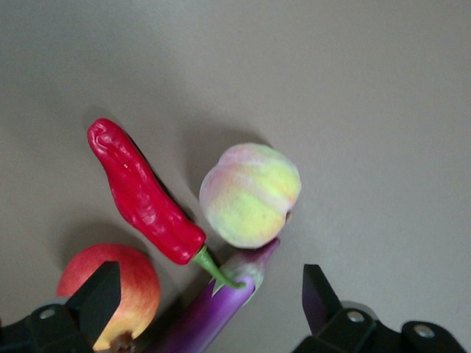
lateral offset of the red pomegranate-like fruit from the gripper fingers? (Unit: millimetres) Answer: 58 millimeters left.
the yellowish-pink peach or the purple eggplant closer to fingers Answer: Pretty sure it's the yellowish-pink peach.
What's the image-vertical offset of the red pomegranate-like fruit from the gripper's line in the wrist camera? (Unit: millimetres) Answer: Offset is 36 millimeters down.
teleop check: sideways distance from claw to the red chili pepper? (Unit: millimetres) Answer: Roughly 59 millimeters left for the red chili pepper.
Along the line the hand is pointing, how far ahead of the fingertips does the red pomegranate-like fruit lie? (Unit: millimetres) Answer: It's 62 millimeters.
